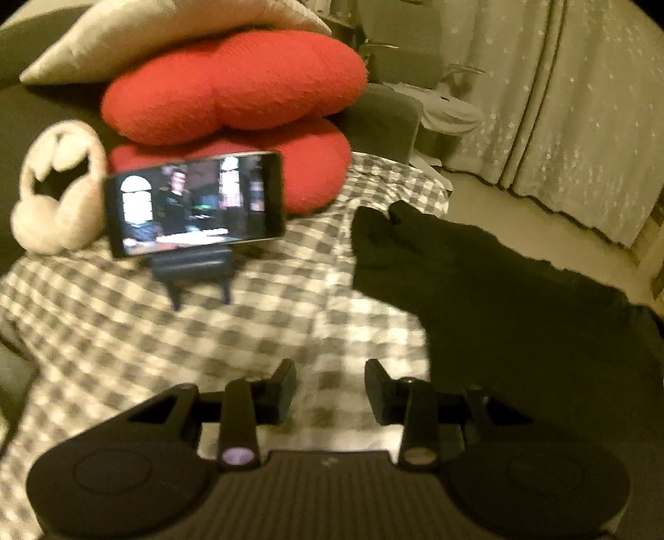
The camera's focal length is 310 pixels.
- estimated depth of the stand seen at [194, 265] (centimeters): 24.5
- depth to the spot at pixel [381, 288] (centimeters): 29.0
- farther from lens, the spot at pixel [379, 172] or the black garment seen at [498, 290]: spot at pixel [379, 172]
- nearer item, the spot at pixel [561, 219] vs the spot at pixel [194, 213]: spot at pixel [194, 213]
- farther from viewpoint the grey-and-white checked blanket seen at [165, 324] vs the spot at pixel [172, 414]: grey-and-white checked blanket seen at [165, 324]
- viewer distance to the spot at pixel [465, 315] (centimeters): 27.9
- camera-to-spot at pixel [420, 329] distance (centimeters): 26.9
- distance the stand seen at [194, 265] to the black garment seen at [498, 290] (centimeters): 31.5
